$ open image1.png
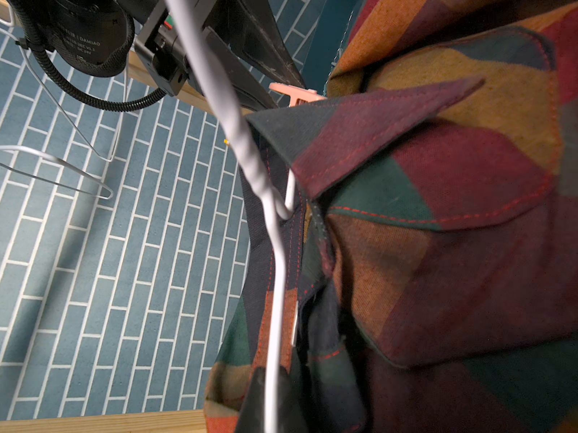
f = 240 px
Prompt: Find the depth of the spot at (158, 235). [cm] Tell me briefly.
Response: The camera depth at the spot at (158, 235) is 61.2 centimeters.

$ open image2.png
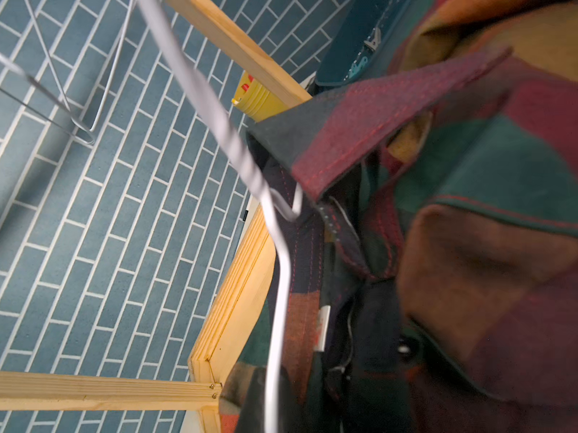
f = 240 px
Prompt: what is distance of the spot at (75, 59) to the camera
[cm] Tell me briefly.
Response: The spot at (75, 59) is at a depth of 49.6 centimeters.

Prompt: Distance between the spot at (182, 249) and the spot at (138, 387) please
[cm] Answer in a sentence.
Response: The spot at (182, 249) and the spot at (138, 387) are 29.5 centimeters apart.

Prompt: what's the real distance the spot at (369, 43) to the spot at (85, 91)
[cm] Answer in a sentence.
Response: The distance separating the spot at (369, 43) and the spot at (85, 91) is roughly 59.4 centimeters.

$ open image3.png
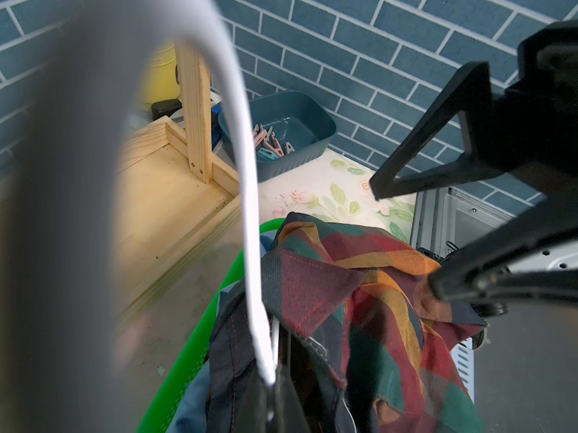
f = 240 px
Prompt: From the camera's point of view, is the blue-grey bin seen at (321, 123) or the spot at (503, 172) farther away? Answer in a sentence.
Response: In terms of distance to the camera, between the spot at (503, 172) and the blue-grey bin seen at (321, 123) the larger belongs to the blue-grey bin seen at (321, 123).

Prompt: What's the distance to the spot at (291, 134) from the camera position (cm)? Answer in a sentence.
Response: The camera sees the spot at (291, 134) at a depth of 60.2 centimeters.

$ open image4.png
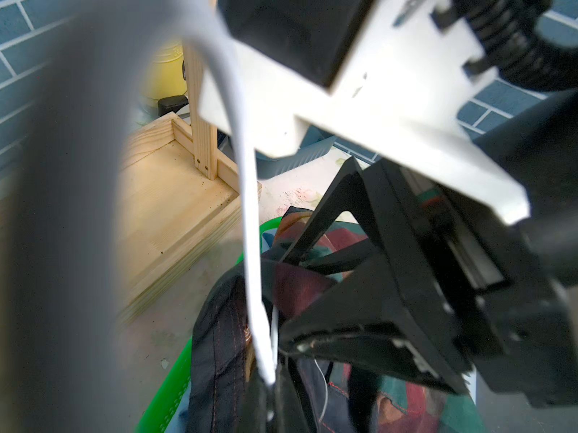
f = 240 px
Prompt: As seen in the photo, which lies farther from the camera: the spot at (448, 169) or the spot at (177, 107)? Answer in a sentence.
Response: When the spot at (448, 169) and the spot at (177, 107) are compared by camera distance, the farther is the spot at (177, 107).

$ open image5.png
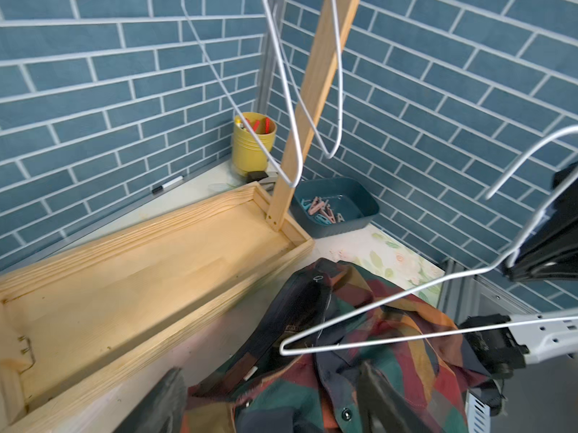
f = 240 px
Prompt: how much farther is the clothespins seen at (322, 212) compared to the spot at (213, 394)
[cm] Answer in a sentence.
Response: The clothespins seen at (322, 212) are farther from the camera than the spot at (213, 394) by 44.9 centimeters.

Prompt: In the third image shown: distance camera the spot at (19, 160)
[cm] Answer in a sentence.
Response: The picture puts the spot at (19, 160) at a depth of 41.7 centimeters.

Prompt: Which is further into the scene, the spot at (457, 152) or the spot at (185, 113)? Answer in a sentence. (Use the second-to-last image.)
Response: Looking at the spot at (457, 152) and the spot at (185, 113), the one further back is the spot at (185, 113).

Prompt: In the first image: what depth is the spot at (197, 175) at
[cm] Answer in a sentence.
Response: Seen from the camera, the spot at (197, 175) lies at a depth of 69.6 centimeters.

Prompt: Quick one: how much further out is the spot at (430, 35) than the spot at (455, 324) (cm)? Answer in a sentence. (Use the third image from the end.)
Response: The extra depth of the spot at (430, 35) over the spot at (455, 324) is 14.5 centimeters.

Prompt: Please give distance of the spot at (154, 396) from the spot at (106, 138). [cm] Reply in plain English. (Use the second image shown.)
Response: Straight-line distance, the spot at (154, 396) to the spot at (106, 138): 50.2 centimeters.

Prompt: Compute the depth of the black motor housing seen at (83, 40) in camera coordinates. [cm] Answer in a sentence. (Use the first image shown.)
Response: The black motor housing seen at (83, 40) has a depth from the camera of 18.8 centimeters.

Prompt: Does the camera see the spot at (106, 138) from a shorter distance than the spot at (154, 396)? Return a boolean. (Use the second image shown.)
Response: false

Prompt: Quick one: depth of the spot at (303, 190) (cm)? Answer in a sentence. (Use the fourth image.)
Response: Along the camera's viewing axis, the spot at (303, 190) is 51.7 centimeters out.

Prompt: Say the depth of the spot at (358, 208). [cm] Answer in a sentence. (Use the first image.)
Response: Along the camera's viewing axis, the spot at (358, 208) is 9.1 centimeters out.

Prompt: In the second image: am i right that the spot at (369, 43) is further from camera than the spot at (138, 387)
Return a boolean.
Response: true

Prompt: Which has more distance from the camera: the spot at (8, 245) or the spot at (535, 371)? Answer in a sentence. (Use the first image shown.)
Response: As for the spot at (535, 371) and the spot at (8, 245), the farther away is the spot at (8, 245).

